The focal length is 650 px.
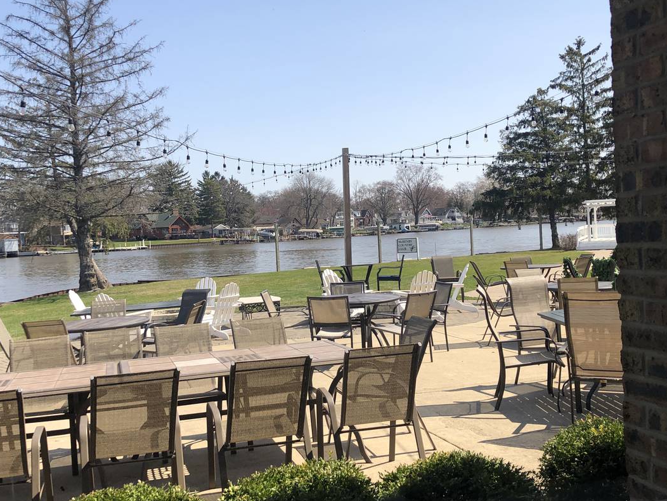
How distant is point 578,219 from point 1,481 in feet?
114

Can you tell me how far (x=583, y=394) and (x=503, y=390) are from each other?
0.62m

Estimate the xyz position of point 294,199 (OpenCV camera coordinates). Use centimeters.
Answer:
(-342, -445, 5619)

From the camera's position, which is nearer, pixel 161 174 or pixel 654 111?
pixel 654 111

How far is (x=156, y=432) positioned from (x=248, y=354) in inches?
45.5

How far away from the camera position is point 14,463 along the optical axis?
3.15m

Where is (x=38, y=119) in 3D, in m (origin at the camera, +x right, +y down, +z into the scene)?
(-9.00, -4.00, 19.37)

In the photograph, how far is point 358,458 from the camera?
160 inches

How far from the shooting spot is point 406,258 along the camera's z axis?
25.2 m

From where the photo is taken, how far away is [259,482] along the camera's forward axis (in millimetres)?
2275

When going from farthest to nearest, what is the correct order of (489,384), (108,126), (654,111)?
(108,126)
(489,384)
(654,111)

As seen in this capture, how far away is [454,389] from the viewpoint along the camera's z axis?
18.4 ft

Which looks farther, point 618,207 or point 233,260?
point 233,260

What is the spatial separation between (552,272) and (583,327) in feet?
35.1

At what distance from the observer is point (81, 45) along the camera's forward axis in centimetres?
2013

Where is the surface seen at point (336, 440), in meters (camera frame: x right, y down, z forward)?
(0.01, 1.10, 3.75)

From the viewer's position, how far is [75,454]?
3.98 metres

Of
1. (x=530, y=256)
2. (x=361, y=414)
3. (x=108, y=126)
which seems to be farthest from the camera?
(x=530, y=256)

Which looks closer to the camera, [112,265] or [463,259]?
[463,259]

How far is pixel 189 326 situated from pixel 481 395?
8.01 ft

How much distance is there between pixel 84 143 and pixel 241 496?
64.9 feet

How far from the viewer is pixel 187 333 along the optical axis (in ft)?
16.7

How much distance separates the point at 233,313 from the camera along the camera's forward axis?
946 cm
